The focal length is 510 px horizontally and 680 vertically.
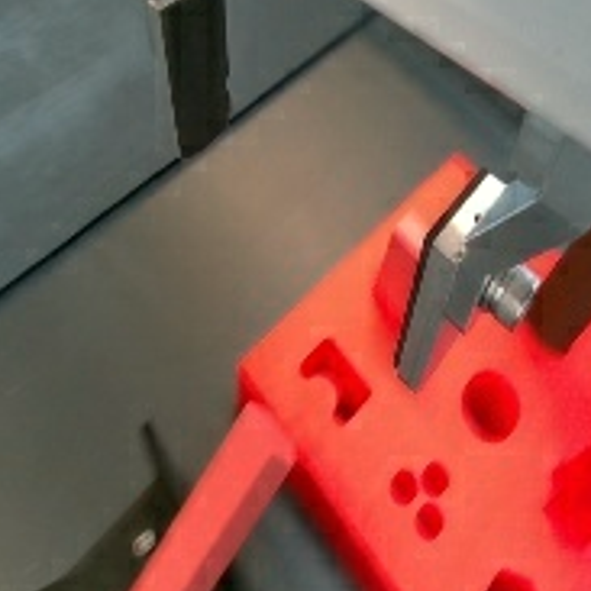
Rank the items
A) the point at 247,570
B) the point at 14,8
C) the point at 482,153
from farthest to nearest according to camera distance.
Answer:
the point at 482,153, the point at 14,8, the point at 247,570

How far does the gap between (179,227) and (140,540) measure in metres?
0.196

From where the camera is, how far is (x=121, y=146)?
0.418 metres

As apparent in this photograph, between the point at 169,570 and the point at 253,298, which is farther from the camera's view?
the point at 253,298

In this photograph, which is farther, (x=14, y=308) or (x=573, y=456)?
(x=14, y=308)

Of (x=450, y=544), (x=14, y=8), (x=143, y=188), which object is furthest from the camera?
(x=143, y=188)

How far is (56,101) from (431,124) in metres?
0.340

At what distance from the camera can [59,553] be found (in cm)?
30.8

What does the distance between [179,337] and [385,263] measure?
0.524 ft

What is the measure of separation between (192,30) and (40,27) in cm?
30.6

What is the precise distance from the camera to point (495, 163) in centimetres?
49.3

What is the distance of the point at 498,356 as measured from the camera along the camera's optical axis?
0.345 m

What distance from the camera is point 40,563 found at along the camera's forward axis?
0.305 m

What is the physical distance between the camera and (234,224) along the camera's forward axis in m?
0.430

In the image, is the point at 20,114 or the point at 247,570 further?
the point at 20,114

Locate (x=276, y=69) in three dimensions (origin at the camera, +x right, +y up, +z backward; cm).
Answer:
(-1.9, 16.5, -49.7)

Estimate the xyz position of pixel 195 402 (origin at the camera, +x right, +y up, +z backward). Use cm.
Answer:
(-7.3, -5.8, -36.1)

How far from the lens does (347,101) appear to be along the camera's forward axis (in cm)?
50.7

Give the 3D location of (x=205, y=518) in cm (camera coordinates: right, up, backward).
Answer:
(-4.4, -8.1, -23.9)

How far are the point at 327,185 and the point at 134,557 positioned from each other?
28.1 centimetres

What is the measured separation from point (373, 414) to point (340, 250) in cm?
14.2

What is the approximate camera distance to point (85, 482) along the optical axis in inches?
12.93

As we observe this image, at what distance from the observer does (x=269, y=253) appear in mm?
421
